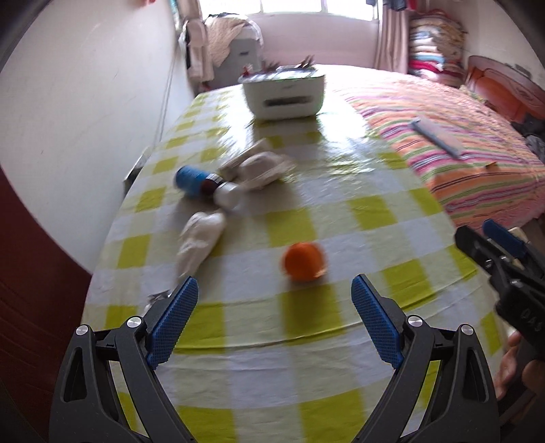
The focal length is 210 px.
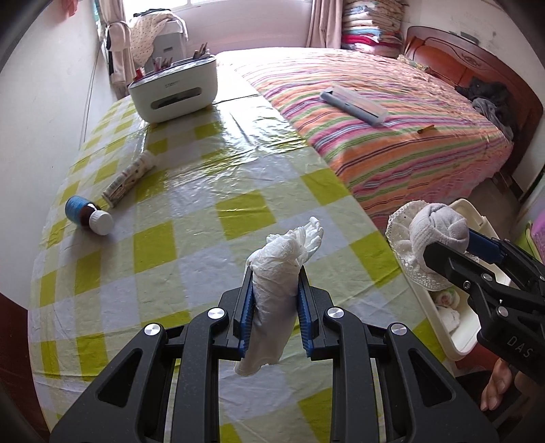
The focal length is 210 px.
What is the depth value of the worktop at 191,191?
25.7 cm
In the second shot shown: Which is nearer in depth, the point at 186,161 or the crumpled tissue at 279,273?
The crumpled tissue at 279,273
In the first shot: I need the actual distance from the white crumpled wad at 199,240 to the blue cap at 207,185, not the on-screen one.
8.9 cm
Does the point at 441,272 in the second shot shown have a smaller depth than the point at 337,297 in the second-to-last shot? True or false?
True
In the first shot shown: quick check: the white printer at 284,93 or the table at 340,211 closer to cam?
The table
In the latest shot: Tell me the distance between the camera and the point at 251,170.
27.7 cm
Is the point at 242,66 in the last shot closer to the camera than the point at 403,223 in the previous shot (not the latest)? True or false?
False
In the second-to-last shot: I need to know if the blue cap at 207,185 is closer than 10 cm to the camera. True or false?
False
